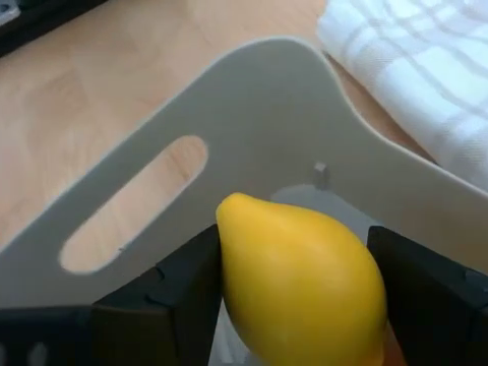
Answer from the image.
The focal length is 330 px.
Tell me whether the slotted handle seen at [133, 203] sits left of the fingers. Yes
what's the forward distance to the slotted handle seen at [133, 203] from the fingertips along the gripper's axis
I need it in inches. 2.4 inches
The yellow lemon seen at [295, 275] within 2.4 inches of the fingers' ends? Yes
